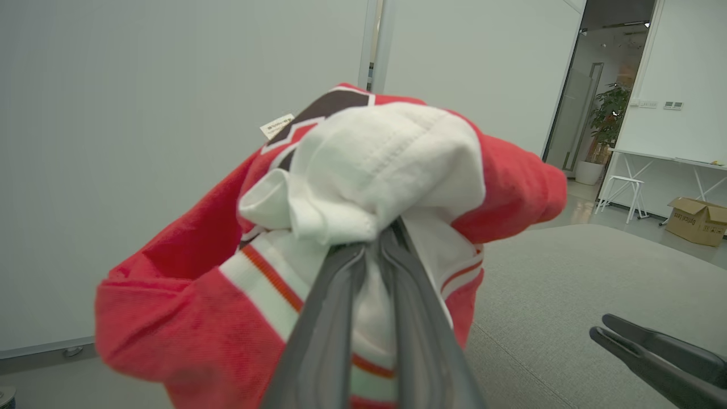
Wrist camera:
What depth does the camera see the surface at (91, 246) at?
About 56.3 cm
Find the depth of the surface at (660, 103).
About 290.2 cm
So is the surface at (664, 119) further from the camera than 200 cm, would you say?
Yes
